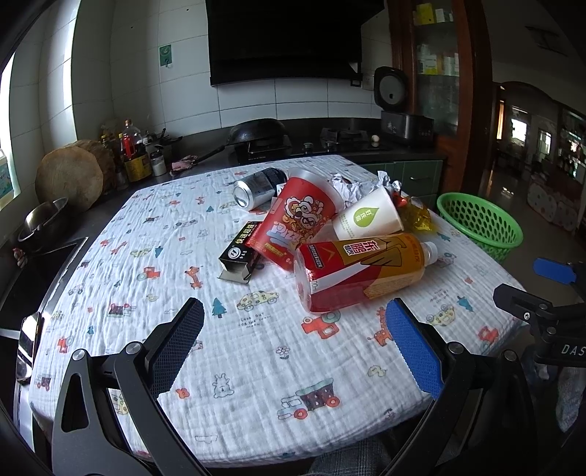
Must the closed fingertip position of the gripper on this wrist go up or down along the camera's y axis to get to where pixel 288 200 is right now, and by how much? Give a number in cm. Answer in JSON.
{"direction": "up", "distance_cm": 7.9}

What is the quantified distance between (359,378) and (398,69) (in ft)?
5.216

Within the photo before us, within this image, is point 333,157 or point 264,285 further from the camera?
point 333,157

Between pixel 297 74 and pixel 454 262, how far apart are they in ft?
4.065

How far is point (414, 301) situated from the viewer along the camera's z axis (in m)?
0.238

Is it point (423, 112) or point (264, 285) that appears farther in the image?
point (423, 112)

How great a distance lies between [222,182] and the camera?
626 mm

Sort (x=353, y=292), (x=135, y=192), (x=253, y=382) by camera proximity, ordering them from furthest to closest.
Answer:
(x=135, y=192) > (x=353, y=292) > (x=253, y=382)

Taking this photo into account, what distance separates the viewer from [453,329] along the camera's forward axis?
194 millimetres

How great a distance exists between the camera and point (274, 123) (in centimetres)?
98.4

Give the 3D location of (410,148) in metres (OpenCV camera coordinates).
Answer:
(0.633, -0.483, 1.055)

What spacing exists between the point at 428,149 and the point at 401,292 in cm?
116.9

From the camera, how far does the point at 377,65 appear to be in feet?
3.719

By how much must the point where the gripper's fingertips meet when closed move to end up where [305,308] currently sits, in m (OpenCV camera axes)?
(0.011, 0.041, 0.099)

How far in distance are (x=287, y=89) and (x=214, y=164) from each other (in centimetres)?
68.5

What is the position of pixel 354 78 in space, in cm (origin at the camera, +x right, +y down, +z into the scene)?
(37.0, -98.4, 111.6)

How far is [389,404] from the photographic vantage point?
14.4cm

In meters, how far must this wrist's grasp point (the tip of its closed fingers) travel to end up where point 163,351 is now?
0.081

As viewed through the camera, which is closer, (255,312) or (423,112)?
(255,312)

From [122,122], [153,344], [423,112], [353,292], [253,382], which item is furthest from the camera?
[423,112]

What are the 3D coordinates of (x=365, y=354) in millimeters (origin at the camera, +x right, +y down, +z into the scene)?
(69, 115, 191)

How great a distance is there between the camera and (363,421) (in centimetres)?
13.4

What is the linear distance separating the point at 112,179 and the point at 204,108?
0.651 meters

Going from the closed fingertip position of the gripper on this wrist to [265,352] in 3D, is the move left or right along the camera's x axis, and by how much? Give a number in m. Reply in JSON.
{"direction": "left", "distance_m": 0.029}

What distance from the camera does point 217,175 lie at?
0.686m

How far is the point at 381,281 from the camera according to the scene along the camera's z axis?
8.56 inches

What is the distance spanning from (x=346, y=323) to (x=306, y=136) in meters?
1.277
